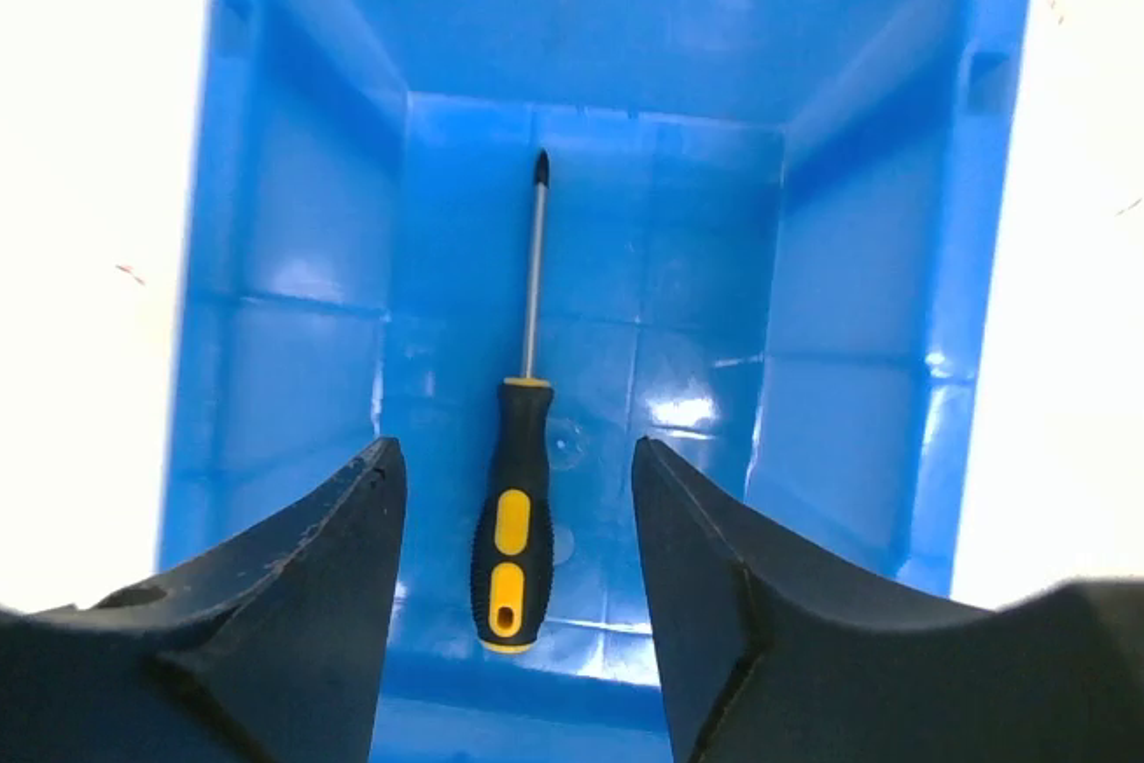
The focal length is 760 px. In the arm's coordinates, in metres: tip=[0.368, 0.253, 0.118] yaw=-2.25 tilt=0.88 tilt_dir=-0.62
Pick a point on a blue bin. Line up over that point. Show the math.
Blue bin: pixel (756, 84)
Where the gripper would land: (545, 421)
Gap right in the image ≈ 0.061 m
Gap up in the image ≈ 0.094 m
Image right, in the arm's axes = (cos(yaw), sin(yaw)) = (cos(-2.25), sin(-2.25)) = (-0.628, -0.778)
Image up, in the arm's axes = (-sin(yaw), cos(yaw)) = (0.778, -0.628)
Move = gap right · image right + gap up · image up = 0.061 · (-0.628, -0.778) + 0.094 · (0.778, -0.628) = (0.035, -0.106) m
Goal = tip + move = (0.368, 0.253) + (0.035, -0.106) = (0.403, 0.147) m
Length of the move = √(0.035² + (-0.106)²) = 0.112 m
Lined up already (within 0.02 m)? 0.112 ≥ 0.02, so no
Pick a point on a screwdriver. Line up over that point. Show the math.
Screwdriver: pixel (513, 531)
Where the gripper would land: (545, 421)
Gap right in the image ≈ -0.008 m
Gap up in the image ≈ -0.033 m
Image right, in the arm's axes = (cos(yaw), sin(yaw)) = (cos(-2.25), sin(-2.25)) = (-0.628, -0.778)
Image up, in the arm's axes = (-sin(yaw), cos(yaw)) = (0.778, -0.628)
Move = gap right · image right + gap up · image up = -0.008 · (-0.628, -0.778) + (-0.033) · (0.778, -0.628) = (-0.021, 0.027) m
Goal = tip + move = (0.368, 0.253) + (-0.021, 0.027) = (0.347, 0.280) m
Length of the move = √((-0.021)² + 0.027²) = 0.034 m
Lined up already (within 0.02 m)? 0.034 ≥ 0.02, so no
